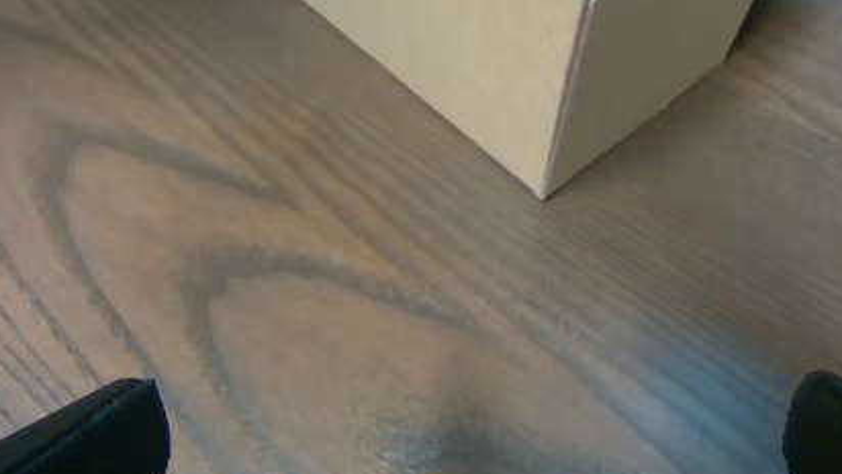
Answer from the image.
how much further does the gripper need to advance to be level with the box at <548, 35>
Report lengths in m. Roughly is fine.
0.15 meters.
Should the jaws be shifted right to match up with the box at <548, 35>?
Yes.
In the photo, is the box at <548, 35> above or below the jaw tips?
Above.
